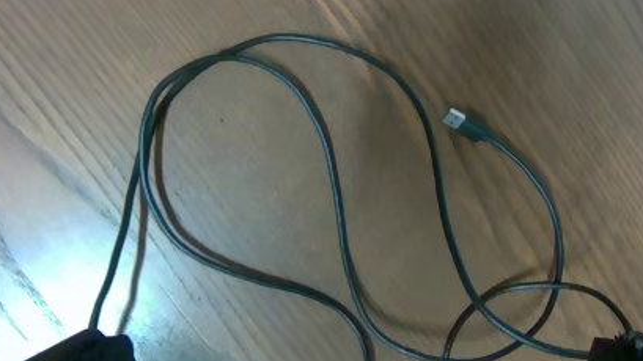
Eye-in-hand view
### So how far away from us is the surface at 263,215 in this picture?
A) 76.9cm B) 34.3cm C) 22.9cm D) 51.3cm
B) 34.3cm

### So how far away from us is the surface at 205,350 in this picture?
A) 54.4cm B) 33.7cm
B) 33.7cm

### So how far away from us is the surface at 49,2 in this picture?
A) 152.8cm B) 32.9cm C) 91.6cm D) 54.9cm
B) 32.9cm

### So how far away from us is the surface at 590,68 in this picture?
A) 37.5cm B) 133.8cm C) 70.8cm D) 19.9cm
A) 37.5cm

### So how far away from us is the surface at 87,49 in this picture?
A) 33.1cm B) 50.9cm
A) 33.1cm

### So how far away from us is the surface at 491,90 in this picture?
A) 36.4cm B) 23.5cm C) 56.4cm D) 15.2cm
A) 36.4cm

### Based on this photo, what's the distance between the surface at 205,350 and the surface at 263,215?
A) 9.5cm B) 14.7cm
A) 9.5cm

